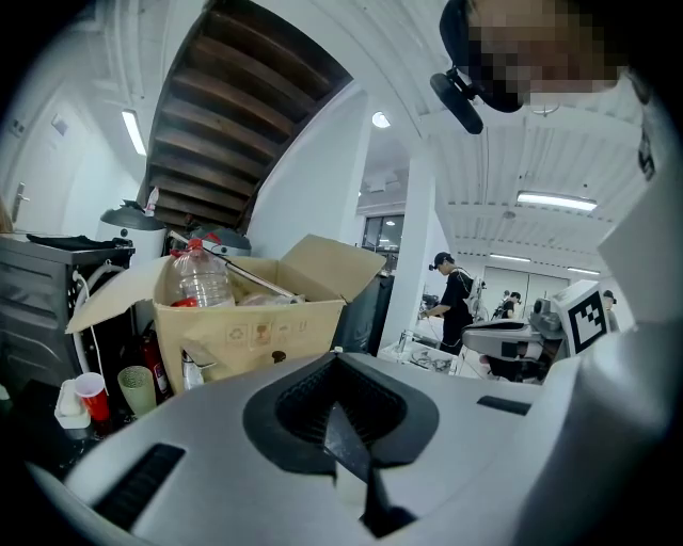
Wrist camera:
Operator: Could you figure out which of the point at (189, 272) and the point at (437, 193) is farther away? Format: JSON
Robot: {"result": "point at (437, 193)"}
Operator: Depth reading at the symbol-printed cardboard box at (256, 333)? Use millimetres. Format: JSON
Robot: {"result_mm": 359}
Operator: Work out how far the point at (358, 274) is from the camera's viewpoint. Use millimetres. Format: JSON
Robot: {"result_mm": 646}
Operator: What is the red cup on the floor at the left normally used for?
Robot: Holding drinks
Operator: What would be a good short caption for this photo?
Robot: Wide-angle view of a busy robotics workspace
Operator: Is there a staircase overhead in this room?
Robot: Yes, a dark one
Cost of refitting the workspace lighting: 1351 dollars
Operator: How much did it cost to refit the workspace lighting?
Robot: 1351 dollars
